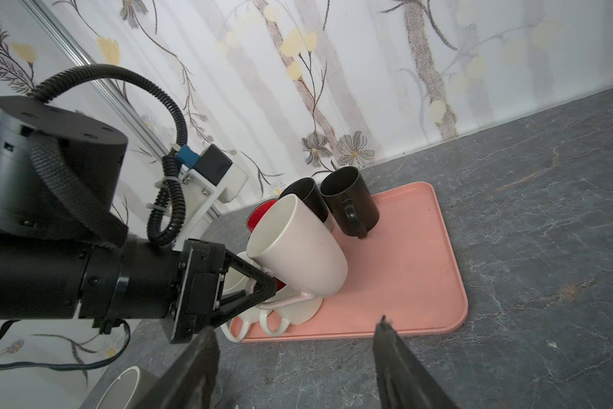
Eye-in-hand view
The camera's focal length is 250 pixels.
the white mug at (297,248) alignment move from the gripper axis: 1 cm right, then 7 cm down
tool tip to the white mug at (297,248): 16 cm
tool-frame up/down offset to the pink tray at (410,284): 17 cm down
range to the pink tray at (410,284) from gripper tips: 31 cm
